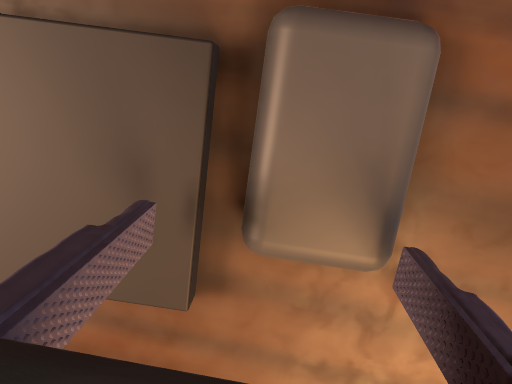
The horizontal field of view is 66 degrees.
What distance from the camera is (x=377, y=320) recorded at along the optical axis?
0.260 meters

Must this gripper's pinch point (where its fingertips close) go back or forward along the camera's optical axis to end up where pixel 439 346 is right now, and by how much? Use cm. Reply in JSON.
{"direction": "back", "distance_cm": 5.8}

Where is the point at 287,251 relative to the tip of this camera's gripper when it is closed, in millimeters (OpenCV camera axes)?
(8, 6, 16)

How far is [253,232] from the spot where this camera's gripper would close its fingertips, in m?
0.019

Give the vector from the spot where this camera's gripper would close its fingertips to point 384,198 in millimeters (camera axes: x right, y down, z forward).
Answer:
(59, -24, 3)

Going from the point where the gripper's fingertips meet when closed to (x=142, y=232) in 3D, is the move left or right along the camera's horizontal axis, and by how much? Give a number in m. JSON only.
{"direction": "left", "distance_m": 0.064}

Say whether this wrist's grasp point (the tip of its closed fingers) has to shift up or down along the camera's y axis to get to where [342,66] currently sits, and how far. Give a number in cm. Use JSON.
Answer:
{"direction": "up", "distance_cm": 9.0}

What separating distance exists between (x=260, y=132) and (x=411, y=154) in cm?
8.1

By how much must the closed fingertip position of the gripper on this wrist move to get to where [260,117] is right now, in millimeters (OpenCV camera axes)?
(-8, -68, 4)

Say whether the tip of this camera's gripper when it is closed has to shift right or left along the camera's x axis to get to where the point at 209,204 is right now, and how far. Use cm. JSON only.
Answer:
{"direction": "left", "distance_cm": 4.0}

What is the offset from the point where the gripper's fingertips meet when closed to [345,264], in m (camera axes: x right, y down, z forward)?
(0.041, 0.013, 0.017)

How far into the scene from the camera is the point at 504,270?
0.246m

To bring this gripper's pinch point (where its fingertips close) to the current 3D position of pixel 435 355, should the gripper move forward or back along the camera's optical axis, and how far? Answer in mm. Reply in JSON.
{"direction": "back", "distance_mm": 56}

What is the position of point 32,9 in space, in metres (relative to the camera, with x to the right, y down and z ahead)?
(-0.129, -0.105, 0.226)

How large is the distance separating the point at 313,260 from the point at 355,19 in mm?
129

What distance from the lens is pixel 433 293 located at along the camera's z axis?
159 millimetres

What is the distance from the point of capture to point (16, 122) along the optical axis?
0.221 meters

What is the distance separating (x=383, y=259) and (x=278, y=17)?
14.1 centimetres

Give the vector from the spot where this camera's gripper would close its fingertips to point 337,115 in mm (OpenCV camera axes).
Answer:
(32, -67, -5)

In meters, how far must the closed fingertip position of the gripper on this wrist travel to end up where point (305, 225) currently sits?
0.022
